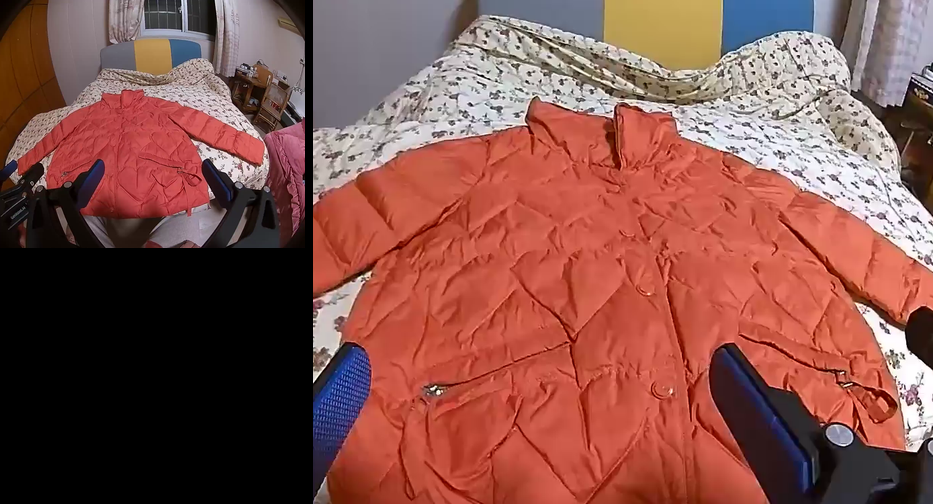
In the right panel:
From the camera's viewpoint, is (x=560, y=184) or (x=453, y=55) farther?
(x=453, y=55)

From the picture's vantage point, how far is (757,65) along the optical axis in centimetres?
120.0

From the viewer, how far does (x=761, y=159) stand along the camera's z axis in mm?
682

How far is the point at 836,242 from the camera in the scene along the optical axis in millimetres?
490

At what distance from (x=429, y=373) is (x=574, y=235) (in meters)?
0.192

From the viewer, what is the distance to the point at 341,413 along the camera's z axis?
0.078 meters

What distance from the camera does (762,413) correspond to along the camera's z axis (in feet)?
0.283

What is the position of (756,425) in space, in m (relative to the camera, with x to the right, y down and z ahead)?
(0.033, 0.040, 0.088)

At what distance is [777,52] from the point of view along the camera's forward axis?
1194 mm

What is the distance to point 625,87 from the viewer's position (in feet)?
3.765

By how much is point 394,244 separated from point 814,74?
4.373ft

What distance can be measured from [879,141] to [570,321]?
108.5 cm

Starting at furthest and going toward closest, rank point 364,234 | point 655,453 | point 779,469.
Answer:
point 364,234 > point 655,453 > point 779,469

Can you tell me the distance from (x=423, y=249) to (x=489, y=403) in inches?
7.20

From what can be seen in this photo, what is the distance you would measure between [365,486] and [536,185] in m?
0.383

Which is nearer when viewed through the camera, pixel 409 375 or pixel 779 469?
pixel 779 469

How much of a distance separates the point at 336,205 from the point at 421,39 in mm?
1279

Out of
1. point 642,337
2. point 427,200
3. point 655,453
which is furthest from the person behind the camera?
point 427,200

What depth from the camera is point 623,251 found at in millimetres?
407

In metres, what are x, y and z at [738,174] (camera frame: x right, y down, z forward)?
(0.170, -0.109, 0.578)

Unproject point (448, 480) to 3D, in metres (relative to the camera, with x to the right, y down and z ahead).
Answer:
(-0.111, 0.160, 0.236)

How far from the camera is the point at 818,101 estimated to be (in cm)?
120.3

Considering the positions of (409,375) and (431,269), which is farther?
(431,269)
